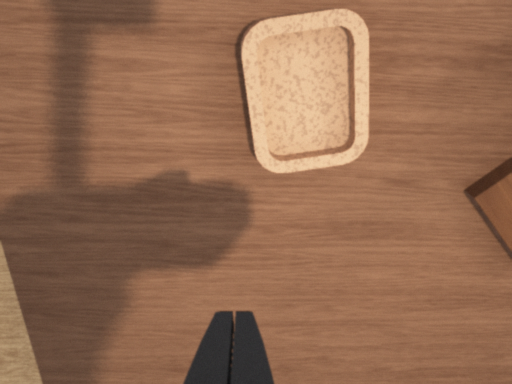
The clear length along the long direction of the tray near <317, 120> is 77 mm.
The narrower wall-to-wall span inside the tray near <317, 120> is 57 mm.
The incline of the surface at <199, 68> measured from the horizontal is 0 degrees.
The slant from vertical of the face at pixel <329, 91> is 90 degrees.
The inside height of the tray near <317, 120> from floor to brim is 11 mm.
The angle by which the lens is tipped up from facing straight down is 27 degrees.
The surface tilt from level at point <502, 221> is 0 degrees.
